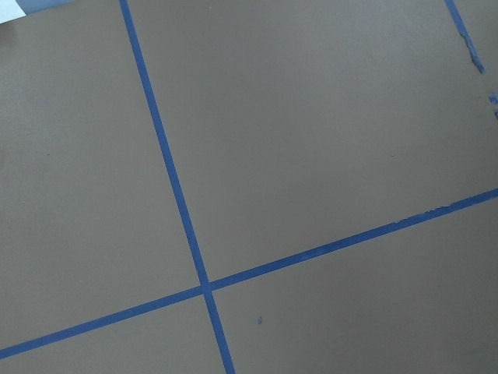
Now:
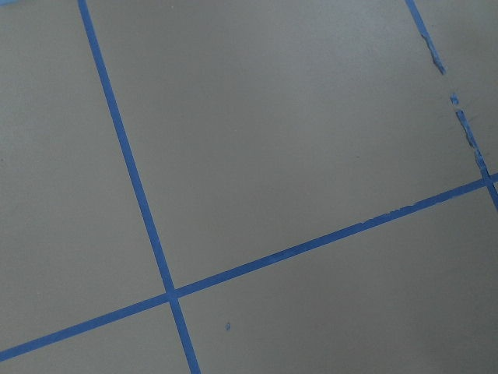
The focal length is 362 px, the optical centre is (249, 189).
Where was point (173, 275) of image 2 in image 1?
[208, 268]
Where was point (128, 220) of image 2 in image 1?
[165, 213]
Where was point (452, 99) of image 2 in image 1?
[491, 99]
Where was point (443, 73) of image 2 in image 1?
[481, 72]
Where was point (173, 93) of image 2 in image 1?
[210, 91]
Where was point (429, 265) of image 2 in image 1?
[464, 266]
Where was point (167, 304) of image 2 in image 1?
[201, 296]
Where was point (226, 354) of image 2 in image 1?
[258, 348]
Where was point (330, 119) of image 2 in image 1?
[365, 118]
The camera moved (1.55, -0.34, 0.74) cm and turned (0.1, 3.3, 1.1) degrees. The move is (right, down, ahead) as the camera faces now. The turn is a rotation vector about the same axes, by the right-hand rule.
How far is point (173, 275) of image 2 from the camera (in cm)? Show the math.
Match in image 1: (208, 268)
Lens distortion: small
Without the rotation = (208, 268) rotated by (-0.1, -3.3, -1.1) degrees = (188, 270)
Parallax in x = 188 - 173 = 15 px
Pixels from centre = 188 - 249 = -61 px
Depth = (focal length * move right - pixels from centre * move ahead) / parallax = (362 * 1.55 - (-61) * 0.74) / 15 = (561.1 - (-45.14)) / 15 = 606.24 / 15 = 40.4 cm
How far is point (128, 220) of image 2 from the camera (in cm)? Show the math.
Match in image 1: (165, 213)
Lens distortion: small
Without the rotation = (165, 213) rotated by (-0.1, -3.3, -1.1) degrees = (143, 216)
Parallax in x = 143 - 128 = 15 px
Pixels from centre = 143 - 249 = -106 px
Depth = (focal length * move right - pixels from centre * move ahead) / parallax = (362 * 1.55 - (-106) * 0.74) / 15 = (561.1 - (-78.44)) / 15 = 639.54 / 15 = 42.6 cm
